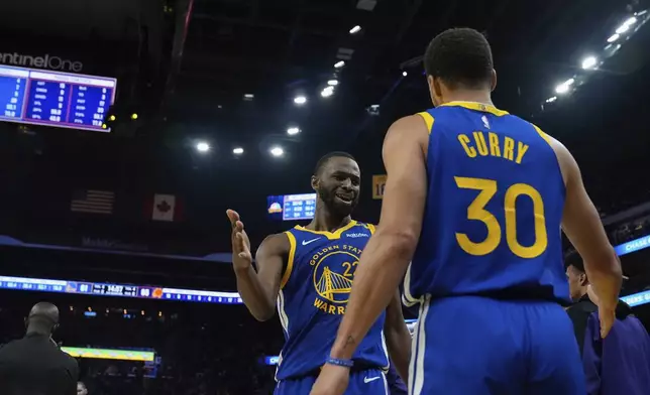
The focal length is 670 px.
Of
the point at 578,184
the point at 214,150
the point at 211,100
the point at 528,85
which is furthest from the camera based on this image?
the point at 214,150

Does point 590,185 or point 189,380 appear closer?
point 590,185

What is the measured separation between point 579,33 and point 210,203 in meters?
10.8

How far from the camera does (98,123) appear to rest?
10.6 meters

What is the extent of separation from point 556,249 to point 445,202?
35cm

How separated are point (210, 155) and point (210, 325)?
6.73 meters

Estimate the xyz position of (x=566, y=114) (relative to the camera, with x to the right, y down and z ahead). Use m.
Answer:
(4.74, -1.63, 13.09)

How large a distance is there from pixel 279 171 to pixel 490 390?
16.8 metres

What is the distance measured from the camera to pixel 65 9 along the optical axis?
41.4 ft

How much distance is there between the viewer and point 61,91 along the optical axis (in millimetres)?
10445

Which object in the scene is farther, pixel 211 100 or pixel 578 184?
pixel 211 100

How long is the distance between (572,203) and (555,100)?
10475mm

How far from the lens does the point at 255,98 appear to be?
14.2 meters

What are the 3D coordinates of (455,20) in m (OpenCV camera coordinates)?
(2.02, -2.74, 10.31)

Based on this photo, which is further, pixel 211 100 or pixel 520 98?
pixel 211 100

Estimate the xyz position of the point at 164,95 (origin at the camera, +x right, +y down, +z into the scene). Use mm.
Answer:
(-3138, -1997, 13016)

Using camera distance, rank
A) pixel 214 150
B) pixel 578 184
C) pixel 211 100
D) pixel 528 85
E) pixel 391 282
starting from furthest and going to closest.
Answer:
pixel 214 150, pixel 211 100, pixel 528 85, pixel 578 184, pixel 391 282

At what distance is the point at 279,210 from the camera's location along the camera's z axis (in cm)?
1764

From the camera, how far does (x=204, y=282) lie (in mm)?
19781

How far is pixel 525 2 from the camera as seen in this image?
9.57 metres

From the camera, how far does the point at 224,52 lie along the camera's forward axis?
12.0 metres

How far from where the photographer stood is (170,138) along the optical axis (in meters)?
16.5

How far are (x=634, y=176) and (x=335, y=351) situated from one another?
13759mm
